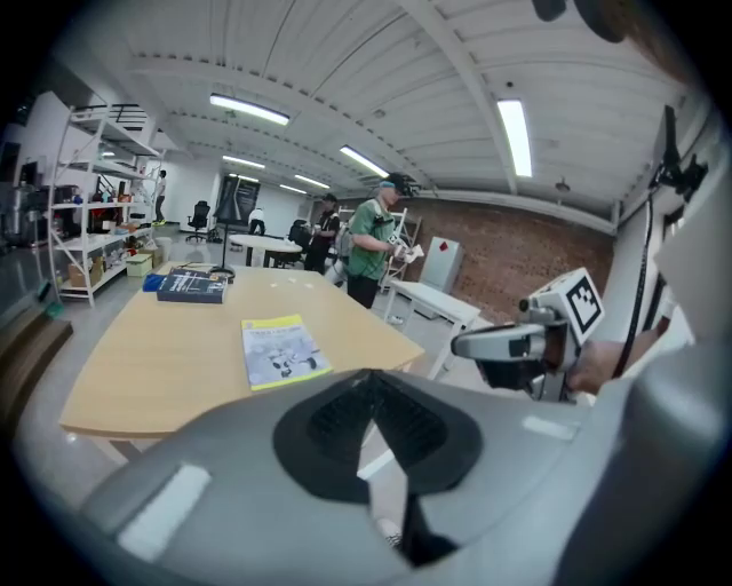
- Between the spot at (x=321, y=373) and the spot at (x=486, y=163), what's closest to the camera?
- The spot at (x=321, y=373) is nearer the lens.
- Which of these is closer to the viewer: the spot at (x=359, y=311) or the yellow-edged book at (x=283, y=349)?
- That's the yellow-edged book at (x=283, y=349).
- Tell me: the spot at (x=480, y=278) or the spot at (x=268, y=176), which is nearer the camera?
- Pretty sure it's the spot at (x=480, y=278).
